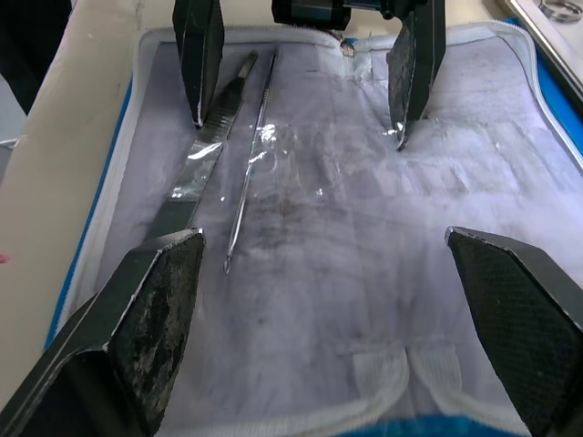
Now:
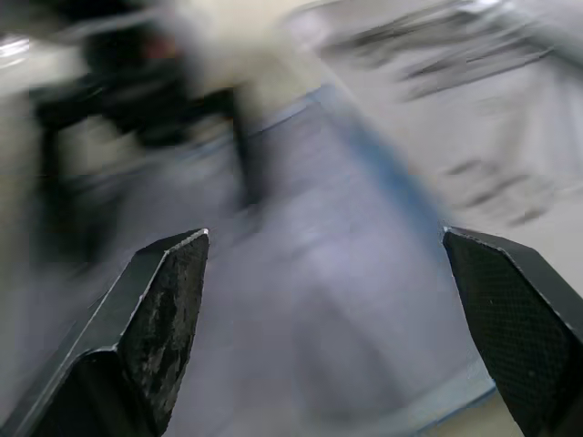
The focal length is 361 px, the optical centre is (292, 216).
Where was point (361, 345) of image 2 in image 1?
hidden
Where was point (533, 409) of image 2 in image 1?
on the gripper
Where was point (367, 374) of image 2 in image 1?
hidden
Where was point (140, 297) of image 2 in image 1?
on the gripper
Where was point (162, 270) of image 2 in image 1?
on the gripper
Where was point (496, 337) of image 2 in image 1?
on the gripper
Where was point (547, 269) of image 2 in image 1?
on the gripper
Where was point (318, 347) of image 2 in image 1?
hidden
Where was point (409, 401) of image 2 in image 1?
hidden
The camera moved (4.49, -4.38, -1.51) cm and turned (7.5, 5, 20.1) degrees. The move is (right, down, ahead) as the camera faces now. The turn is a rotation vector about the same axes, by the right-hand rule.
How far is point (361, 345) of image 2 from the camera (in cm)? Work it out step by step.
In image 1: hidden, so can't triangulate
Depth by eye: about 14.6 cm
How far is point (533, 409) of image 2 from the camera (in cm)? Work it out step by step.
In image 1: it moves with the camera, so can't triangulate
Depth by eye: about 6.4 cm
